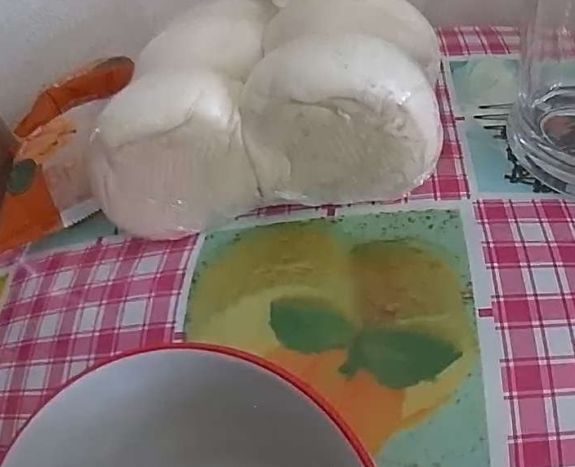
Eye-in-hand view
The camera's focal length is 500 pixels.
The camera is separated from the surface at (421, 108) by 17.6 cm.
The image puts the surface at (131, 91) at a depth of 19.9 cm.
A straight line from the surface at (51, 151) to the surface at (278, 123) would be 14.2 cm long.
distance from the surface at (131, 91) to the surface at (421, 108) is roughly 11.5 cm
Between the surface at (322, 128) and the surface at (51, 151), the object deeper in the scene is the surface at (51, 151).
